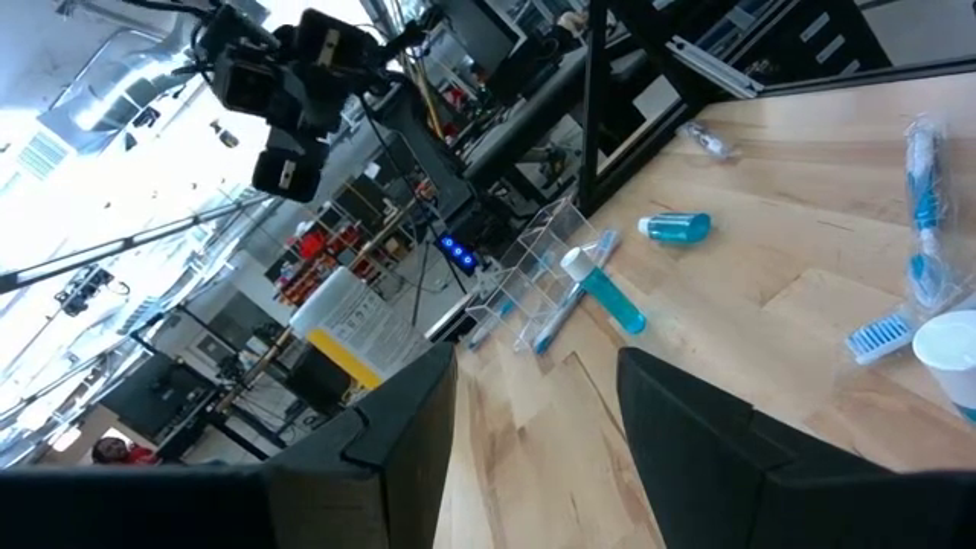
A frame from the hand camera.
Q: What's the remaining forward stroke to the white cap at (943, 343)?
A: around 4.5 cm
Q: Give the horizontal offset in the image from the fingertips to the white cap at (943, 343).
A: 13.5 cm to the right
